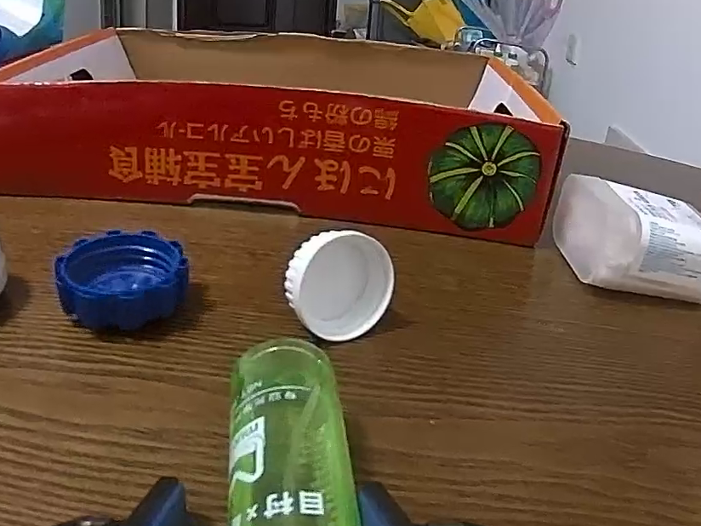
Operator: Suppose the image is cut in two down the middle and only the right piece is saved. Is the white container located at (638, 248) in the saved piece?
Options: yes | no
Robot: yes
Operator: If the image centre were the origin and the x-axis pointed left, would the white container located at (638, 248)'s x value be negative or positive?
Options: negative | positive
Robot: negative
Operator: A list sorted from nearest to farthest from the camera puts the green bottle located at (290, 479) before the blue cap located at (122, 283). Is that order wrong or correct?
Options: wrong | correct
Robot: correct
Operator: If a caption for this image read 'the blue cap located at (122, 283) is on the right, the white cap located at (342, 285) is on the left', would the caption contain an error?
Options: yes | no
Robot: yes
